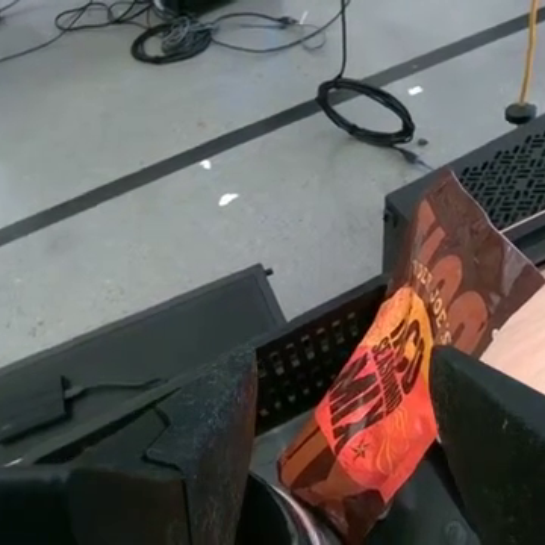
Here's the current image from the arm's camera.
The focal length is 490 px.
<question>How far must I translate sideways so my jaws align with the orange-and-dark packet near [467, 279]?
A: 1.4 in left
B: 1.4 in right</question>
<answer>B</answer>
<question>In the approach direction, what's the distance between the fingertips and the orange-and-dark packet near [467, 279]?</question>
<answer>1.0 in</answer>
